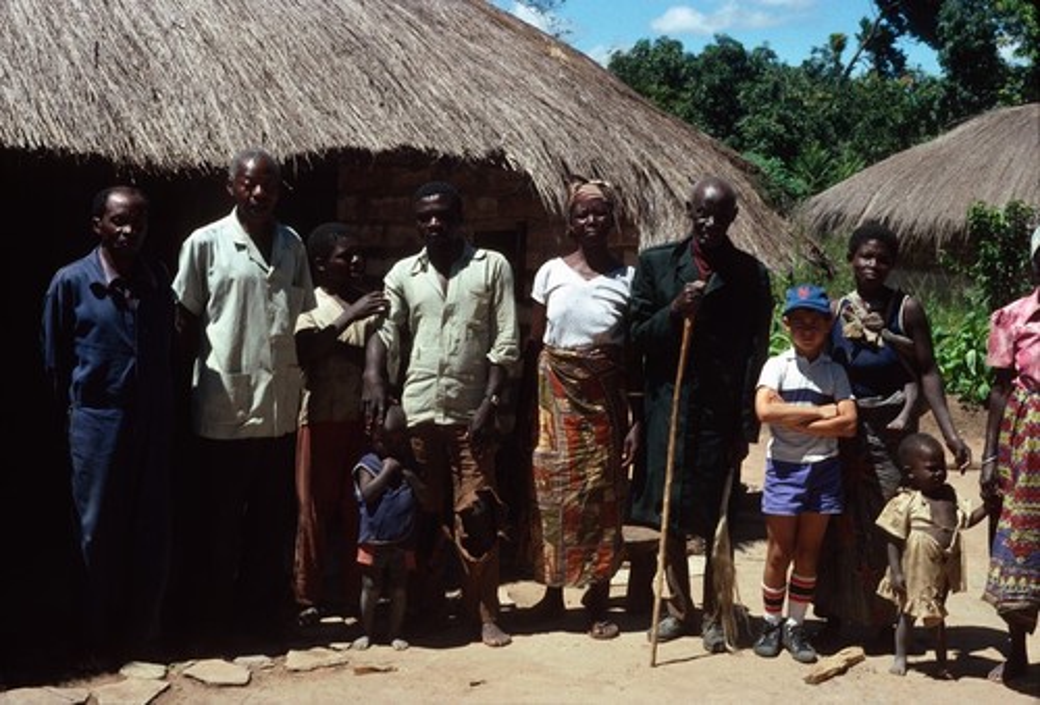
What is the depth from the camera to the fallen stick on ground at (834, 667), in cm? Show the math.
Edges: (803, 679), (864, 653)
Actual size parallel to the image plane ≈ 25.8 cm
Size in the image = √((864 − 803)² + (679 − 653)²) = 66 px
Focal length ≈ 1150 px
Depth = focal length × actual size ÷ size in the image = 1150 × 25.8 ÷ 66 = 449.5 cm
